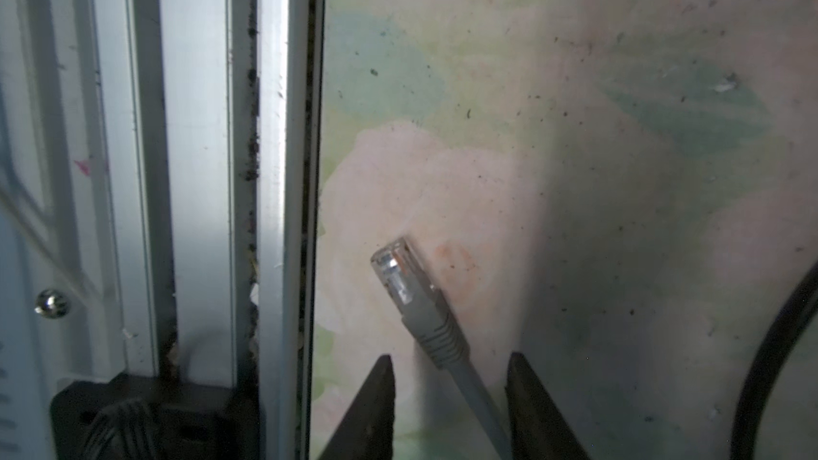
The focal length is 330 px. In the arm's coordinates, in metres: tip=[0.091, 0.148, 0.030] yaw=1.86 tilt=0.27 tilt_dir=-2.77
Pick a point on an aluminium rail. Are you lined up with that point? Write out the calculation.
Aluminium rail: pixel (270, 133)
Spot straight below the gripper: (443, 342)
Error right in the image: about -0.055 m
Error up in the image: about 0.063 m
Image right, in the arm's axes = (cos(yaw), sin(yaw)) = (cos(1.86), sin(1.86)) = (-0.285, 0.958)
Image up, in the arm's axes = (-sin(yaw), cos(yaw)) = (-0.958, -0.285)
Move = error right * image right + error up * image up = -0.055 * (-0.285, 0.958) + 0.063 * (-0.958, -0.285) = (-0.045, -0.071) m
New position = tip + move = (0.091, 0.148) + (-0.045, -0.071) = (0.046, 0.077) m
Distance to move = sqrt((-0.045)^2 + (-0.071)^2) = 0.084 m
Lined up (within 0.02 m)? 0.084 >= 0.02, so no
